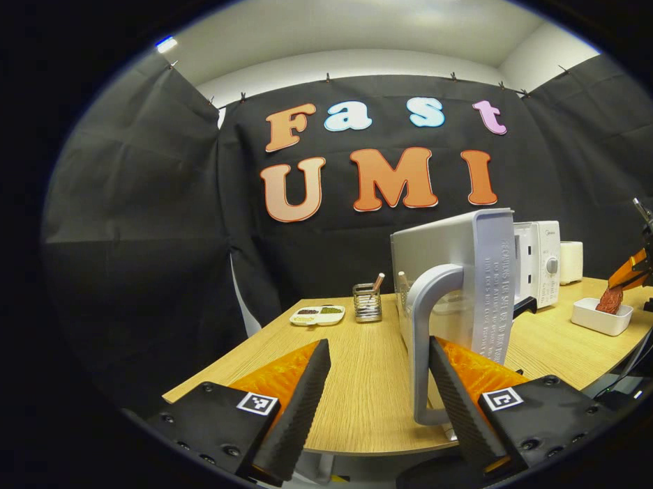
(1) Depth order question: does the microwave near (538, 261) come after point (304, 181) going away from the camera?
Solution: No
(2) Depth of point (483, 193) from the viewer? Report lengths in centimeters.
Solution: 84.1 cm
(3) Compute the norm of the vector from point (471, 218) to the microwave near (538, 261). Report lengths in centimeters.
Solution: 48.2 cm
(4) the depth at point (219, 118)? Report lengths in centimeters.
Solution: 109.3 cm
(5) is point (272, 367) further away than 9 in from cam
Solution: No
